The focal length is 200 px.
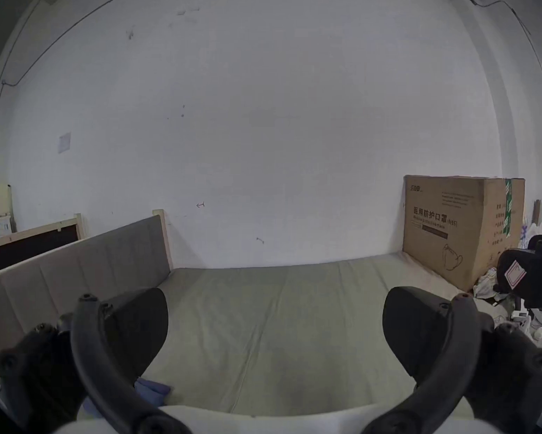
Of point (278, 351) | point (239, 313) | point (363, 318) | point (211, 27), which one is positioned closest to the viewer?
point (278, 351)

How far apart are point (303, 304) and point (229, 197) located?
0.675 metres

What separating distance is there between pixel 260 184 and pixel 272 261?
17.64 inches

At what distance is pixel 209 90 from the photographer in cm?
96.0

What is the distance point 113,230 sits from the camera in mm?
684

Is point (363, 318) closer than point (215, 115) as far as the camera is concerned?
Yes

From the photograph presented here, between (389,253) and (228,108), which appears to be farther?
(389,253)

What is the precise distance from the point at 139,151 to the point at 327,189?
3.868ft

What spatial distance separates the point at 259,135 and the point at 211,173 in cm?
33.7

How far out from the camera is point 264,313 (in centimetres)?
71.8

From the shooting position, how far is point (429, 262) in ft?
2.775

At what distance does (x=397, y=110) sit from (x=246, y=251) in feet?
4.194

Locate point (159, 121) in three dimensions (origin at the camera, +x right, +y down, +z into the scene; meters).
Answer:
(-0.688, -0.568, 0.999)

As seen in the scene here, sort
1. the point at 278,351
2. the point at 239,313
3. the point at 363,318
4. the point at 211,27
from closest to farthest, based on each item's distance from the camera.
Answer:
the point at 278,351, the point at 363,318, the point at 239,313, the point at 211,27

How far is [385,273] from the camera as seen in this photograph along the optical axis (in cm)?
89.8

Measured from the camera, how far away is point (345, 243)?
112.4 centimetres

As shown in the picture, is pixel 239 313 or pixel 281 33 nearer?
pixel 239 313

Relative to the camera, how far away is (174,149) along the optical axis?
103.4 cm

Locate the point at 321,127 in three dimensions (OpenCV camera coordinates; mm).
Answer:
(278, -489, 994)

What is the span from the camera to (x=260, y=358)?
499 millimetres

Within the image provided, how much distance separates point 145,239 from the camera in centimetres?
89.8

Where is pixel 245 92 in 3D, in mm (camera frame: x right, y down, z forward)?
(-150, -692, 962)

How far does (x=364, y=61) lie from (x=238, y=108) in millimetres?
859
